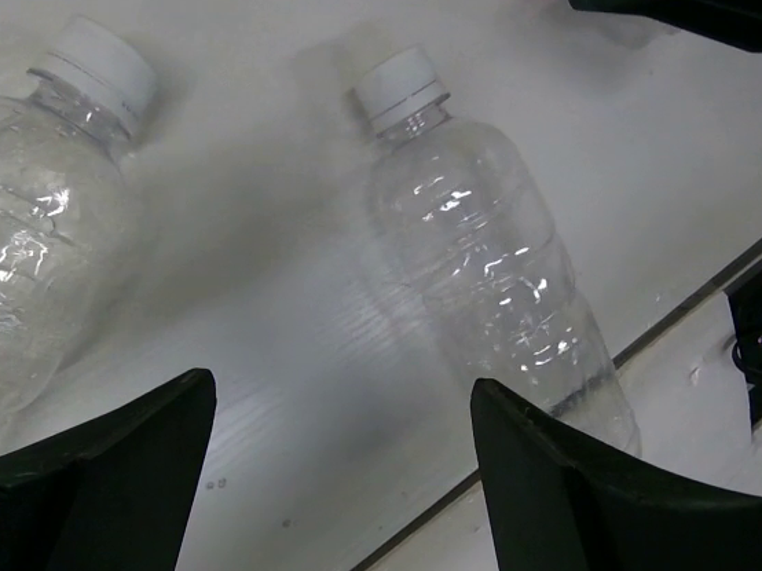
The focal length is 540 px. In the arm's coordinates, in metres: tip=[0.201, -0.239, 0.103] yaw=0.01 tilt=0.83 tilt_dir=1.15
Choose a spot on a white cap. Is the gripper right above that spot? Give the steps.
White cap: pixel (88, 58)
Going straight down, the gripper lands at: (260, 336)
Gap right in the picture: about -0.059 m
Gap up in the picture: about 0.092 m
Picture right, in the arm's axes = (cos(yaw), sin(yaw)) = (cos(0.01), sin(0.01)) = (1.000, 0.010)
Picture up, in the arm's axes = (-sin(yaw), cos(yaw)) = (-0.010, 1.000)
Move = gap right * picture right + gap up * picture up = -0.059 * (1.000, 0.010) + 0.092 * (-0.010, 1.000) = (-0.060, 0.091) m
New position = tip + move = (0.201, -0.239) + (-0.060, 0.091) = (0.141, -0.148) m
Length of the move = sqrt((-0.060)^2 + 0.091^2) = 0.109 m
Lined up (within 0.02 m)? 0.109 >= 0.02, so no
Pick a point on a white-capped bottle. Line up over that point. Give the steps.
White-capped bottle: pixel (458, 207)
Going straight down, the gripper lands at: (260, 336)
Gap right in the picture: about 0.097 m
Gap up in the picture: about 0.057 m
Picture right, in the arm's axes = (cos(yaw), sin(yaw)) = (cos(0.01), sin(0.01)) = (1.000, 0.010)
Picture up, in the arm's axes = (-sin(yaw), cos(yaw)) = (-0.010, 1.000)
Move = gap right * picture right + gap up * picture up = 0.097 * (1.000, 0.010) + 0.057 * (-0.010, 1.000) = (0.096, 0.058) m
New position = tip + move = (0.201, -0.239) + (0.096, 0.058) = (0.297, -0.181) m
Length of the move = sqrt(0.096^2 + 0.058^2) = 0.112 m
Lined up before the move (within 0.02 m)? 0.112 >= 0.02, so no
